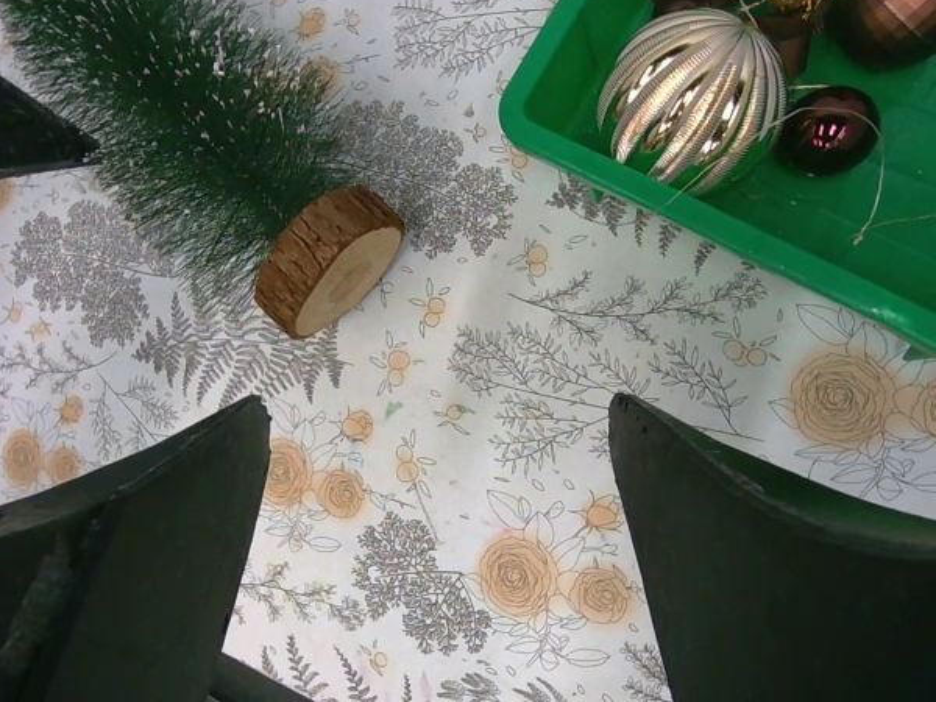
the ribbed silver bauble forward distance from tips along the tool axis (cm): 13.6
